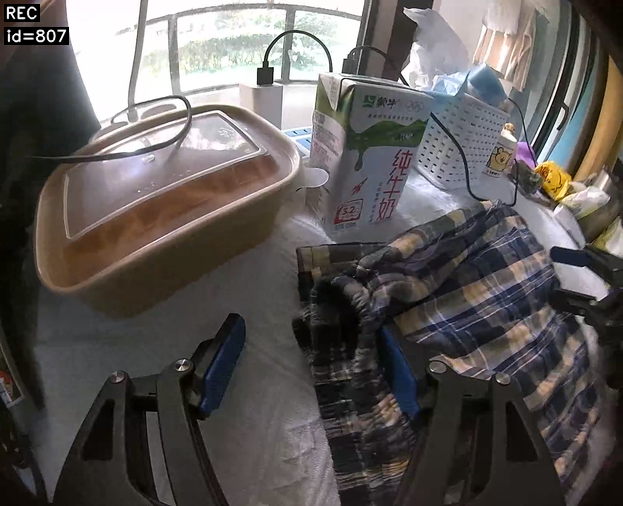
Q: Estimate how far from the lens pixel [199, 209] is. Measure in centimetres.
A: 10.0cm
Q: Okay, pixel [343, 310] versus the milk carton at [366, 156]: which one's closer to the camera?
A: pixel [343, 310]
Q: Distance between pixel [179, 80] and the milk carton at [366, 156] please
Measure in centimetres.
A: 172.3cm
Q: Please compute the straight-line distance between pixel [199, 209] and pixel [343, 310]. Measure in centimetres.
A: 8.1cm
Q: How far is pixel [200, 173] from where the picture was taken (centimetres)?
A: 10.7cm
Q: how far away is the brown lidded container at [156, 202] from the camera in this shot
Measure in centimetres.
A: 9.2cm
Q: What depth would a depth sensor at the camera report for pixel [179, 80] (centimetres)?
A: 108.8cm
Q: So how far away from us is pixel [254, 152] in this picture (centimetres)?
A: 12.3cm
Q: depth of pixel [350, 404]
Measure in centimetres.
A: 9.5cm
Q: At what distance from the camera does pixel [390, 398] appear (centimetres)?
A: 9.1cm
